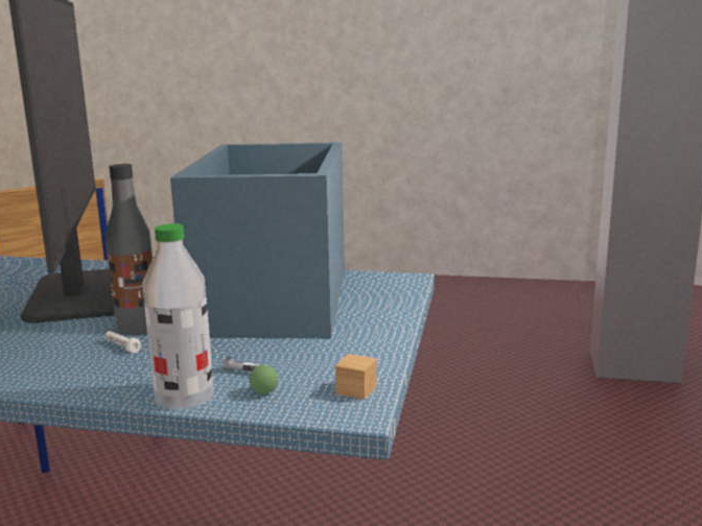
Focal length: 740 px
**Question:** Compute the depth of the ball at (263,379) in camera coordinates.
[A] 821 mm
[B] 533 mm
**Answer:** A

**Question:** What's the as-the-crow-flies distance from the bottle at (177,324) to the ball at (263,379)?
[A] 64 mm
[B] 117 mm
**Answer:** B

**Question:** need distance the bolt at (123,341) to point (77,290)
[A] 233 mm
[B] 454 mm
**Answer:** A

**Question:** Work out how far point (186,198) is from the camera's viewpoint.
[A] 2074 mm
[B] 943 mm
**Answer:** B

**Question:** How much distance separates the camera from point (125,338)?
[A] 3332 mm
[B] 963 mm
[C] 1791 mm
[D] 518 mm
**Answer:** B

